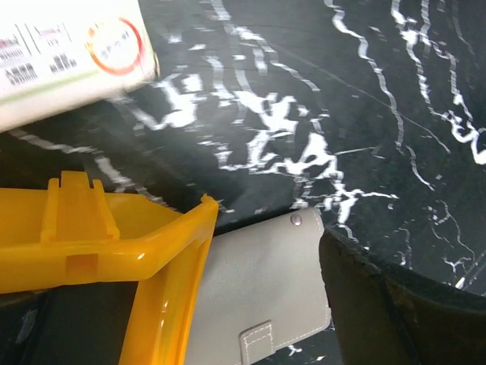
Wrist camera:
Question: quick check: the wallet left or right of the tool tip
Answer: right

